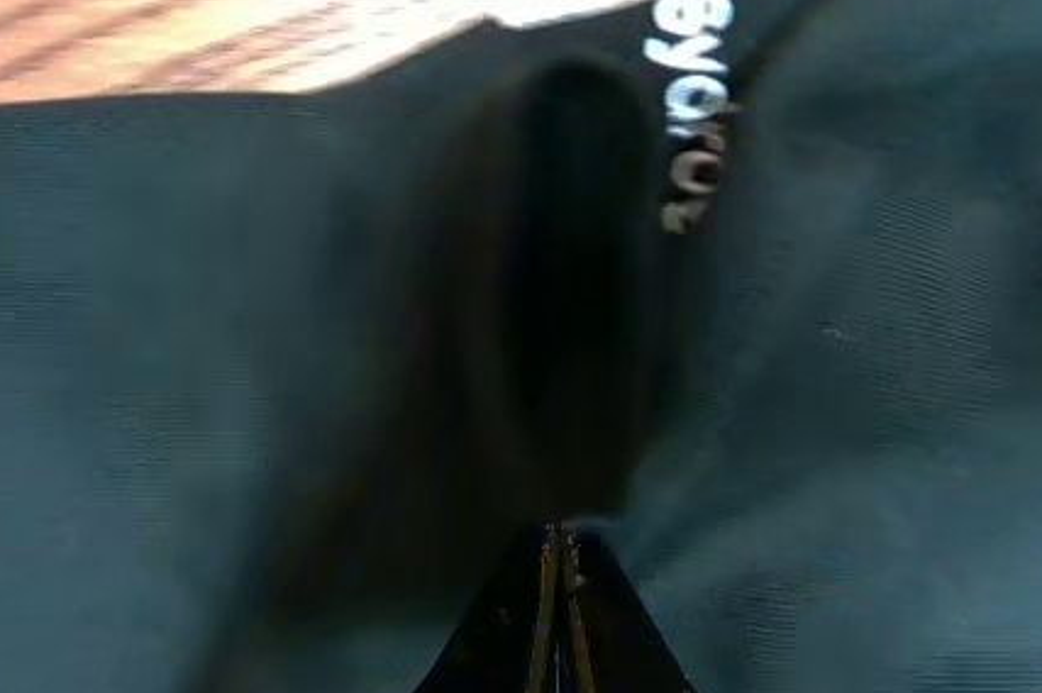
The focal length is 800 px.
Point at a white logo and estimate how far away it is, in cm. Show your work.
Pixel: (694, 13)
Edges: (664, 110), (734, 108)
Size in pixels = sqrt((734 - 664)^2 + (110 - 108)^2) = 70 px
Real size ≈ 1.3 cm
Distance = focal length * real size / size in pixels = 800 * 1.3 / 70 = 14.9 cm
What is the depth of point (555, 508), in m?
0.141
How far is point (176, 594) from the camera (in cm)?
15.2
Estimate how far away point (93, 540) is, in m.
0.151
